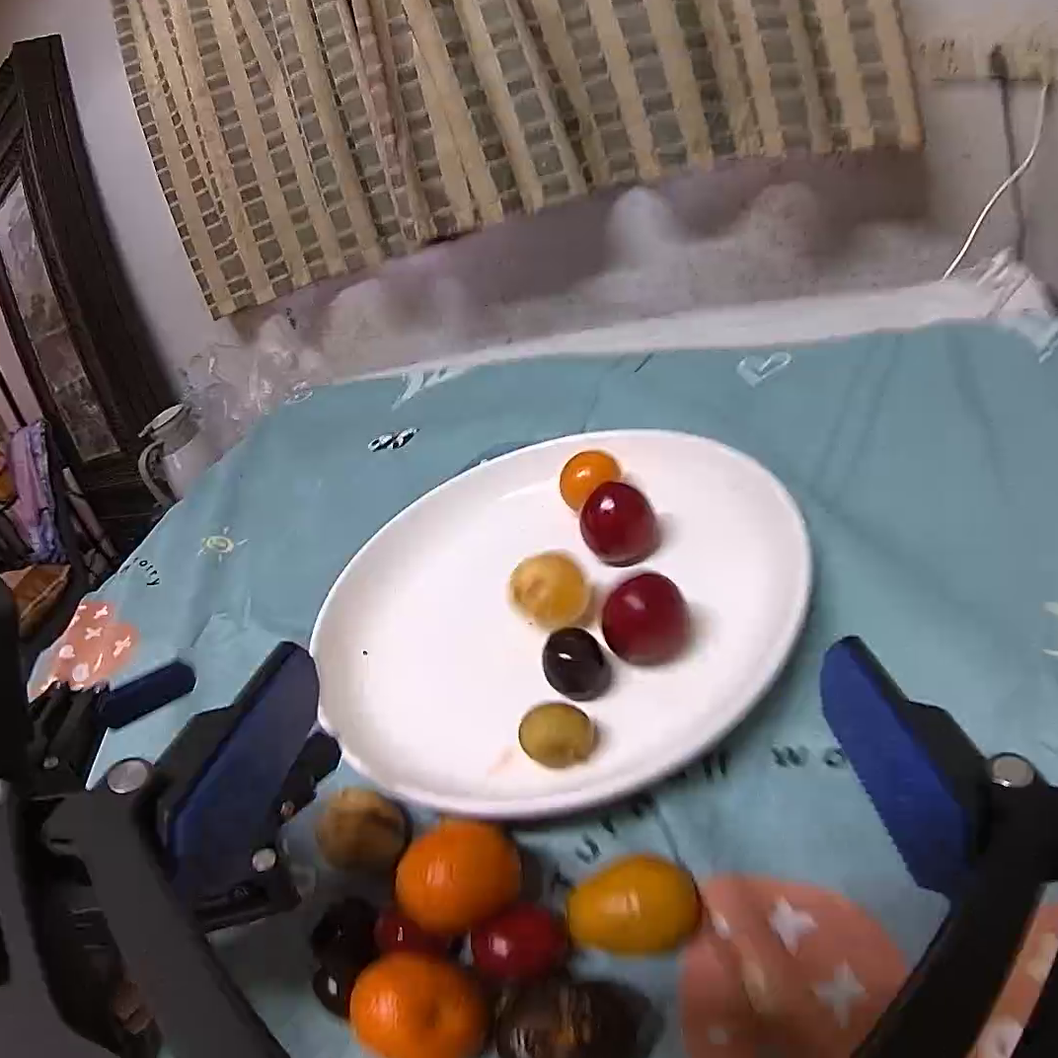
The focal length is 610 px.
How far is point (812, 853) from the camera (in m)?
0.171
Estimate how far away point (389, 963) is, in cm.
14.2
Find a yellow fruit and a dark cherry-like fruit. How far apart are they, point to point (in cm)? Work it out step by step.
Yellow fruit: at (639, 904), depth: about 15.3 cm
Dark cherry-like fruit: at (617, 516), depth: about 31.0 cm
Gap in the image plane: about 11.2 cm
Depth gap = 31.0 - 15.3 = 15.7 cm
Straight-line distance = sqrt(gap in the image plane^2 + depth gap^2) = sqrt(11.2^2 + 15.7^2) = 19.3 cm
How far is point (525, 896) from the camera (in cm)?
18.7
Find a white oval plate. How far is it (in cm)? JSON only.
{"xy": [430, 667], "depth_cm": 29.9}
